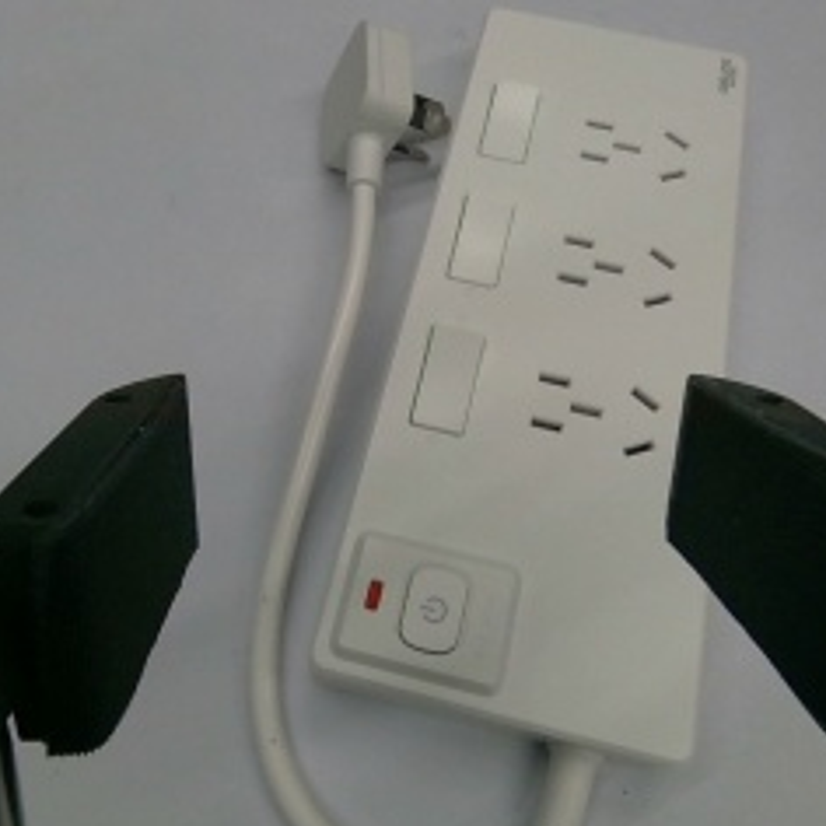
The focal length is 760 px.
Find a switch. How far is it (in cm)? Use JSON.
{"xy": [432, 610], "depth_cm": 16.9}
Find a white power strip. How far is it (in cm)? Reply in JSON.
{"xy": [516, 607], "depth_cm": 17.2}
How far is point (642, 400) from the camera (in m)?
0.192
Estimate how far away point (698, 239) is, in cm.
21.1
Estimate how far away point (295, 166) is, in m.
0.250
